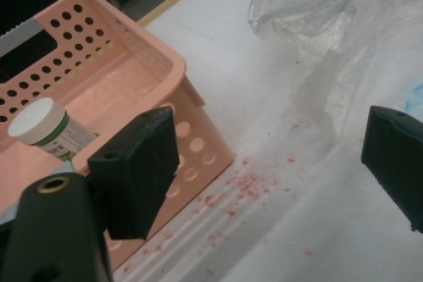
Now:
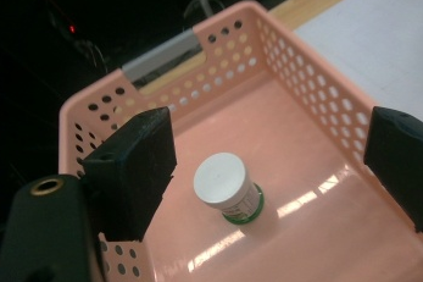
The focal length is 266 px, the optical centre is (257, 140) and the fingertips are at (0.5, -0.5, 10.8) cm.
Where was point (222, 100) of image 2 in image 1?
[91, 80]
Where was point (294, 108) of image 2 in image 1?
[152, 79]
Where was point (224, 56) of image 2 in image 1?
[76, 39]
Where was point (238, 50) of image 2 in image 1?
[88, 33]
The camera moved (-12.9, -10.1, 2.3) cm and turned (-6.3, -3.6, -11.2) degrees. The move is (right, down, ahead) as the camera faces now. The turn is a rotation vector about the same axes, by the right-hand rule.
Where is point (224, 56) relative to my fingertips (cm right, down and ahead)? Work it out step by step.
In image 1: (76, 39)
Lens distortion: small
Corrected for the turn = (76, 39) rotated by (6.3, 3.6, 11.2) degrees = (116, -24)
Disparity in x = 116 - 224 = -108 px
Pixels from centre = 116 - 257 = -141 px
Depth = (focal length × move right - pixels from centre × move ahead) / disparity = (266 × (-12.9) - (-141) × 2.3) / (-108) = (-3431.4 - (-324.3)) / (-108) = -3107.1 / (-108) = 28.8 cm
Right of the camera = (x - centre x) × depth / focal length = (224 - 257) × 28.8 / 266 = -3.6 cm
Down from the camera = (y - centre y) × depth / focal length = (56 - 140) × 28.8 / 266 = -9.1 cm
From the fingertips = (right, down, depth) - fingertips = (-3.6, -9.1, 28.8) - (0.5, -0.5, 10.8) = (-4.1, -8.6, 18.0) cm
Between the fingers? no
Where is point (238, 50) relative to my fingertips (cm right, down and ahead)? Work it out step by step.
In image 1: (88, 33)
Lens distortion: small
Corrected for the turn = (88, 33) rotated by (6.3, 3.6, 11.2) degrees = (129, -29)
Disparity in x = 129 - 238 = -109 px
Pixels from centre = 129 - 257 = -128 px
Depth = (focal length × move right - pixels from centre × move ahead) / disparity = (266 × (-12.9) - (-128) × 2.3) / (-109) = (-3431.4 - (-294.4)) / (-109) = -3137 / (-109) = 28.8 cm
Right of the camera = (x - centre x) × depth / focal length = (238 - 257) × 28.8 / 266 = -2.1 cm
Down from the camera = (y - centre y) × depth / focal length = (50 - 140) × 28.8 / 266 = -9.7 cm
From the fingertips = (right, down, depth) - fingertips = (-2.1, -9.7, 28.8) - (0.5, -0.5, 10.8) = (-2.6, -9.2, 18.0) cm
Between the fingers? no
